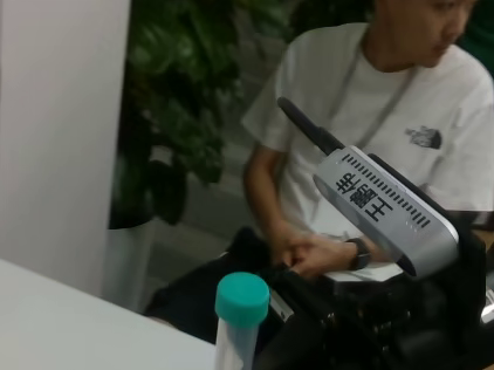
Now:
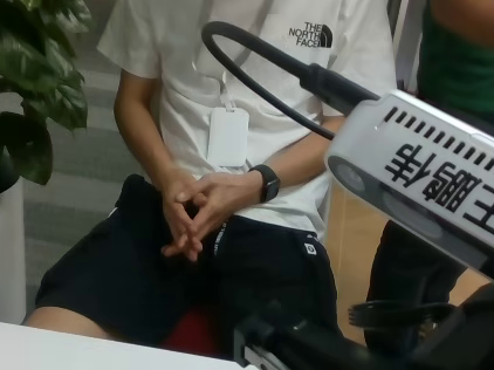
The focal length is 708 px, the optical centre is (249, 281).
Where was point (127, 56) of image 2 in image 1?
[263, 131]
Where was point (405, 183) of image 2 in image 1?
[343, 191]
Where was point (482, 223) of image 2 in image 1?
[372, 214]
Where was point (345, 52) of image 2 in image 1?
[453, 156]
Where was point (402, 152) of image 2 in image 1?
[345, 176]
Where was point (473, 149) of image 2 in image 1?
[378, 179]
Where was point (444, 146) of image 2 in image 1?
[365, 176]
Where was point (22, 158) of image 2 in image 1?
[161, 202]
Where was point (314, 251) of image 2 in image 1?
hidden
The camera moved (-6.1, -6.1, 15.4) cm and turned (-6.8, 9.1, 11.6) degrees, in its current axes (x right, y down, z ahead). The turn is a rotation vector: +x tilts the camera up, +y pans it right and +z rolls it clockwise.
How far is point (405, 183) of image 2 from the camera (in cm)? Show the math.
Same point in image 1: (343, 191)
Lens distortion: small
With the camera's turn undone = (343, 191) rotated by (6.8, -9.1, -11.6) degrees = (203, 99)
Shift in x = 203 - 405 = -202 px
Pixels from centre = 203 - 249 = -46 px
Depth = (focal length * move right - pixels from centre * move ahead) / shift = (708 * (-6.1) - (-46) * 15.4) / (-202) = (-4318.8 - (-708.4)) / (-202) = -3610.4 / (-202) = 17.9 cm
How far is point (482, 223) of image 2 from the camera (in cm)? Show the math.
Same point in image 1: (372, 214)
Lens distortion: small
With the camera's turn undone = (372, 214) rotated by (6.8, -9.1, -11.6) degrees = (236, 117)
Shift in x = 236 - 482 = -246 px
Pixels from centre = 236 - 249 = -13 px
Depth = (focal length * move right - pixels from centre * move ahead) / shift = (708 * (-6.1) - (-13) * 15.4) / (-246) = (-4318.8 - (-200.2)) / (-246) = -4118.6 / (-246) = 16.7 cm
